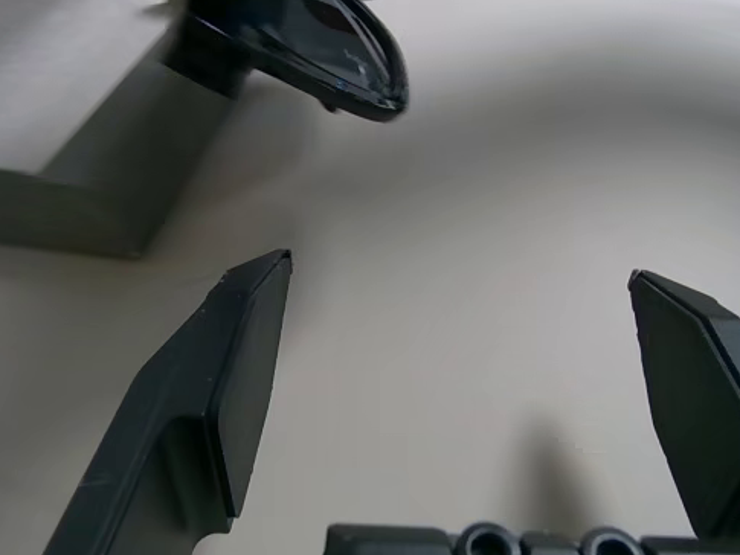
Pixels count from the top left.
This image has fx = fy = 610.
Point (728, 40) and point (81, 540): which is further from the camera? Use a full sentence. -> Measured from the camera, the farther of point (728, 40) and point (81, 540) is point (728, 40).
Point (601, 118) and point (548, 311): which is further from the camera? Use a full sentence. -> Measured from the camera, the farther of point (601, 118) and point (548, 311) is point (601, 118).
Point (551, 365) and point (580, 493): which is further from the camera? Use a full sentence. -> Measured from the camera, the farther of point (551, 365) and point (580, 493) is point (551, 365).
Estimate the distance that separates point (551, 365) and point (728, 40). Give it in centimeters. Use a full sentence. -> Point (551, 365) and point (728, 40) sit about 21.8 centimeters from each other.
From where this photo was taken, how far away is point (516, 484)? Give it in centimeters. Use a full sentence. -> Point (516, 484) lies at roughly 13.2 centimeters from the camera.
Point (580, 493) and point (81, 540): distance? Give it in centimeters. Use a full sentence. -> The real-world distance between point (580, 493) and point (81, 540) is approximately 10.2 centimeters.
